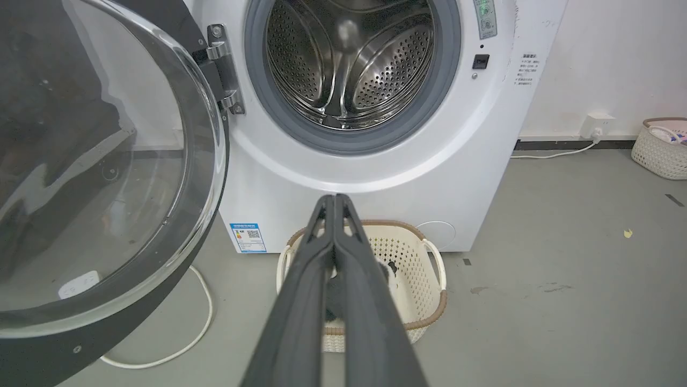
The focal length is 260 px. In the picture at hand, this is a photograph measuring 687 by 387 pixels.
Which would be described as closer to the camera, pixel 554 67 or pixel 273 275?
pixel 273 275

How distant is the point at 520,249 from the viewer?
697 mm

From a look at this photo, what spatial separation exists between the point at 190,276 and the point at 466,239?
70.3 centimetres

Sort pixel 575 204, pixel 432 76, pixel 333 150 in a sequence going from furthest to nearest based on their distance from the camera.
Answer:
pixel 575 204
pixel 333 150
pixel 432 76

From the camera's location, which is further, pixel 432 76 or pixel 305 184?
pixel 305 184

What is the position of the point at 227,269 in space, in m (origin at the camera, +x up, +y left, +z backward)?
(-0.214, 0.297, -0.679)

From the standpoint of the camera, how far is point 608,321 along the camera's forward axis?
53.5 centimetres

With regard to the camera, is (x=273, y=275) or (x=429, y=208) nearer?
(x=429, y=208)

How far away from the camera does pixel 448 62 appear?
406 millimetres

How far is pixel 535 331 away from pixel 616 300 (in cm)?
23.6

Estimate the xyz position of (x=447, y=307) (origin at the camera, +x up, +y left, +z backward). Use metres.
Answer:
(-0.270, -0.239, -0.581)

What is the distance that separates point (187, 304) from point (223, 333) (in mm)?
130

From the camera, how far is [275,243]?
2.142 ft

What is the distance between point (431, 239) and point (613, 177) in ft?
2.766

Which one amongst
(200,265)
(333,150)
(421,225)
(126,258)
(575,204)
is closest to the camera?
(126,258)

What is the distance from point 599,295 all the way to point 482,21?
2.206 feet

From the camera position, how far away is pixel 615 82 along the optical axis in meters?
0.893

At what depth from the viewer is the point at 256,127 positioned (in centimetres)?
48.1

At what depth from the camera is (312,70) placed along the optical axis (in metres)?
0.728

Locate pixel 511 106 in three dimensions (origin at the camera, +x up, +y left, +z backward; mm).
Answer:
(135, -282, -426)

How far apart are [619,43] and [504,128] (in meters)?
0.843

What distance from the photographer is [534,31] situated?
359 mm

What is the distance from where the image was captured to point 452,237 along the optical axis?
62.6 centimetres
